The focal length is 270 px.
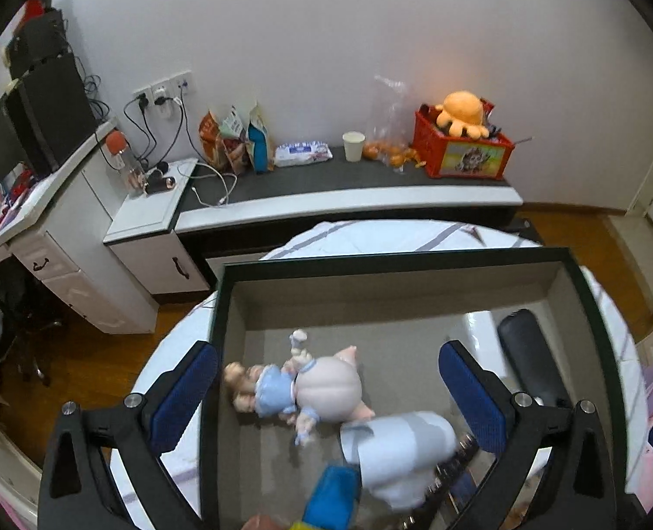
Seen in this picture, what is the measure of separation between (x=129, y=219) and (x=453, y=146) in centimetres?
109.8

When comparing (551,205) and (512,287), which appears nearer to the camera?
(512,287)

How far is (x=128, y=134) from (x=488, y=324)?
46.76 inches

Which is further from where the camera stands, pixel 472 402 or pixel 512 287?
pixel 512 287

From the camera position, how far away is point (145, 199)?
2.522ft

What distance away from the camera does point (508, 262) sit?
0.565ft

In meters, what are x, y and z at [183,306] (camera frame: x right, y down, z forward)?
(-0.622, 0.181, 1.039)

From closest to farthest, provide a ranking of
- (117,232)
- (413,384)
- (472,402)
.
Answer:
(472,402) < (413,384) < (117,232)

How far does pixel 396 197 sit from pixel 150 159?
953 mm

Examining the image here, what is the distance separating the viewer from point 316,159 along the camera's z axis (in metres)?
0.87

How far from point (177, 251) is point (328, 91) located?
0.74m

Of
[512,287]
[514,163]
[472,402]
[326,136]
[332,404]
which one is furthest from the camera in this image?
[514,163]

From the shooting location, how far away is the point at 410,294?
0.623 ft

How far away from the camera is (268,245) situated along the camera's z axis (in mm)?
834

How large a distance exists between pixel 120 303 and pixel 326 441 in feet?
3.21

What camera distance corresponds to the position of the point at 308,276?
172mm

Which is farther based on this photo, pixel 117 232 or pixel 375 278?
pixel 117 232

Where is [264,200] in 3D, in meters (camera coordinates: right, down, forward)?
(-0.185, -0.193, 0.769)

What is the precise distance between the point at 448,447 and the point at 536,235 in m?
1.58

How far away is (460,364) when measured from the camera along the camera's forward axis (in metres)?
0.09

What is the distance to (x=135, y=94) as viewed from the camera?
0.63m

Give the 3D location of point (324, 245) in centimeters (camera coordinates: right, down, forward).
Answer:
(-0.2, -1.7, 24.5)

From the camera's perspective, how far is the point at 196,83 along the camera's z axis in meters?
0.68
